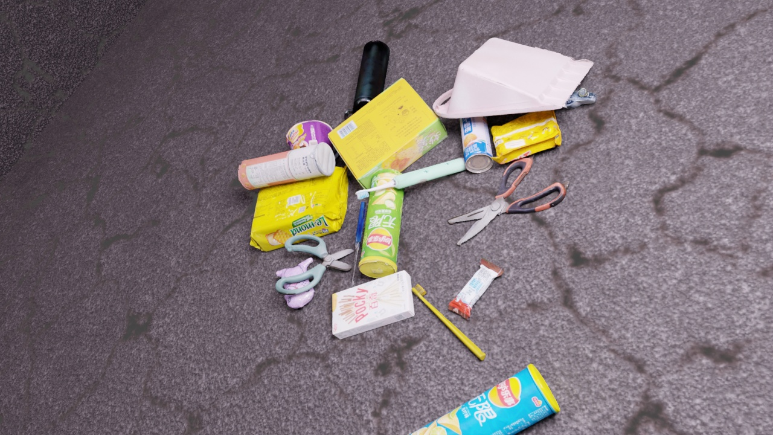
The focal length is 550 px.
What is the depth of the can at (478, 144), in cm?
108.1
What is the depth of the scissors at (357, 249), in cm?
105.9
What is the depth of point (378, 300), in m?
0.99
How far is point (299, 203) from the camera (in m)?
1.19
